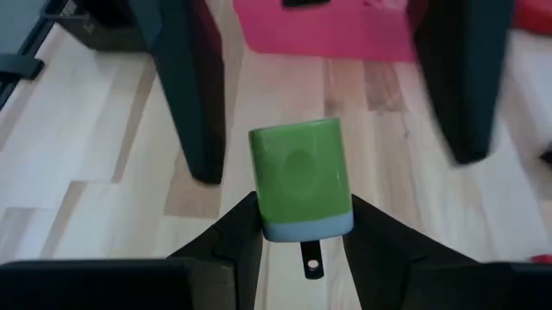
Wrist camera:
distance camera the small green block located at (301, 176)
about 0.073 m
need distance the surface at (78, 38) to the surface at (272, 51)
about 0.202 m
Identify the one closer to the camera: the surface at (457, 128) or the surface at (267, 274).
the surface at (457, 128)
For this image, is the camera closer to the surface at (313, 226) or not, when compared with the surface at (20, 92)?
yes
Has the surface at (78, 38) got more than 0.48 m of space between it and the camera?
no
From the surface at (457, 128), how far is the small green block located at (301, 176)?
about 0.040 m
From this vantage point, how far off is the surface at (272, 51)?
about 0.305 m
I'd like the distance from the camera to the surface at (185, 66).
about 0.063 m
